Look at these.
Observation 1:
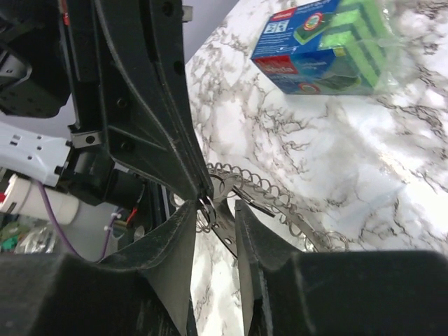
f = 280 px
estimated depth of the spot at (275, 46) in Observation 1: 286 mm
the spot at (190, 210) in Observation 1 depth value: 124 mm
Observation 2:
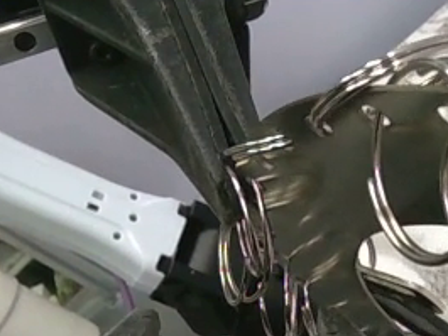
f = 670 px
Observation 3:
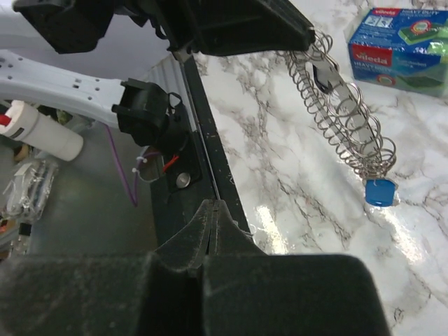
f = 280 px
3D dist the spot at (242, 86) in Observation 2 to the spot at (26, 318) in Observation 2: 705 mm
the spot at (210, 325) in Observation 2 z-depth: 516 mm
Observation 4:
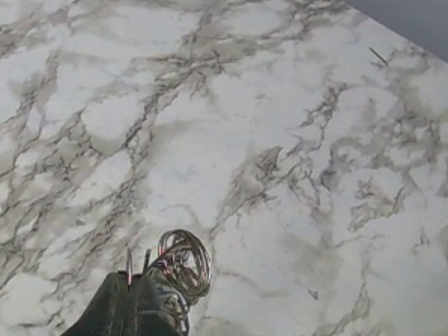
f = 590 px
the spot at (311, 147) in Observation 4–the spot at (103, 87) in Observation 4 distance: 200 mm
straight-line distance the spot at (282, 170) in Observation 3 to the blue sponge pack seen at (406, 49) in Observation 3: 208 mm
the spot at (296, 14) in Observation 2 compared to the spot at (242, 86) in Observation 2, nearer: the spot at (242, 86) in Observation 2
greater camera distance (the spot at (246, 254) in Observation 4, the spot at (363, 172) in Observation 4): the spot at (363, 172) in Observation 4
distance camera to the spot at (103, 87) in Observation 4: 533 mm
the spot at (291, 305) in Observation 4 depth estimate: 435 mm
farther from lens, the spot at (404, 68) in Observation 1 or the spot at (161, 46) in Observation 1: the spot at (404, 68) in Observation 1
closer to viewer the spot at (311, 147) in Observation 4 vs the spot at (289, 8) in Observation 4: the spot at (311, 147) in Observation 4
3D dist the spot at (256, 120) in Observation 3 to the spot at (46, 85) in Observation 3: 324 mm
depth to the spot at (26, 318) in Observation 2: 769 mm
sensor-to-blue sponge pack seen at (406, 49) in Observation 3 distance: 309 mm
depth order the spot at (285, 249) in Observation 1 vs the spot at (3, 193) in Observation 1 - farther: the spot at (3, 193) in Observation 1
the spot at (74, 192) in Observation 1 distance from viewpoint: 422 mm
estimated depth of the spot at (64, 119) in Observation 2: 765 mm
